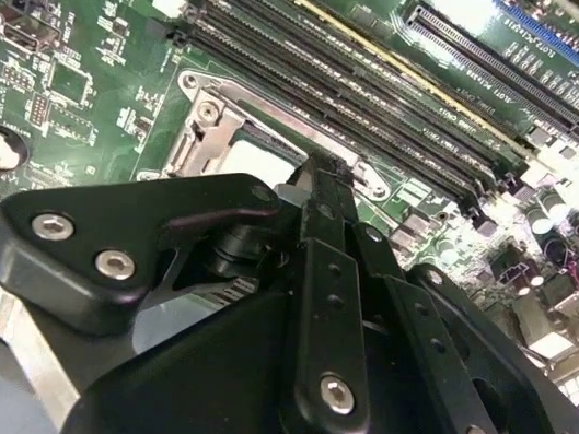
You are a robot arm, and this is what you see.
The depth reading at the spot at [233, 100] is 0.176 metres.
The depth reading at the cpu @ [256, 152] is 0.182 metres.
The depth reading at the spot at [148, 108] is 0.185 metres.
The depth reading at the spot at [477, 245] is 0.206 metres.
